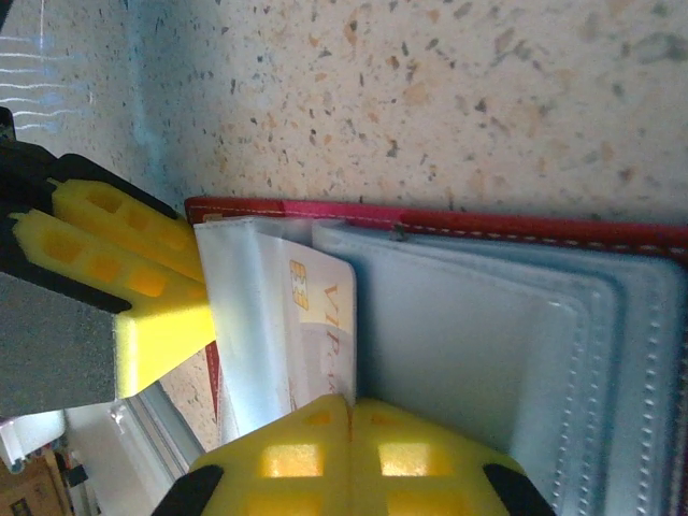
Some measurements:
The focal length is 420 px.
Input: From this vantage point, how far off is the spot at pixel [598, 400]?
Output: ~60 millimeters
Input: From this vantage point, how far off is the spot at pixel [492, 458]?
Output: ~65 millimeters
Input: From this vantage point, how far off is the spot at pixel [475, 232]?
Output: ~76 millimeters
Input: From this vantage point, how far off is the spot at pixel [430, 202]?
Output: ~82 millimeters
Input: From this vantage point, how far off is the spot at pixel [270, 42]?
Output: ~102 millimeters
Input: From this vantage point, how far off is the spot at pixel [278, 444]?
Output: ~71 millimeters
